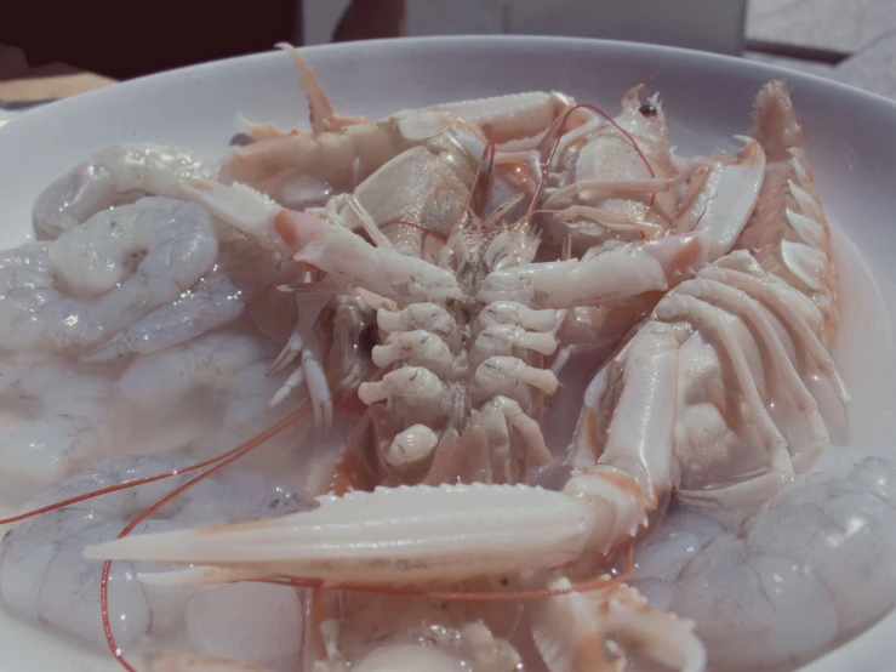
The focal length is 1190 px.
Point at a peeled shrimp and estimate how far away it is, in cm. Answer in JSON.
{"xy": [198, 303], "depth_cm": 22.8}
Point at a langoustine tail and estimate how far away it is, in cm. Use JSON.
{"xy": [791, 211], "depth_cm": 24.7}
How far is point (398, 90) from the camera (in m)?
0.298
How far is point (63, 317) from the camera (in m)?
0.225
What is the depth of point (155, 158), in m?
0.259
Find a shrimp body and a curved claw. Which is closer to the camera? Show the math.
Shrimp body: at (114, 184), depth ≈ 25.6 cm
Curved claw: at (409, 536), depth ≈ 16.6 cm
Comparison: 16.6 < 25.6
Closer to the camera: curved claw
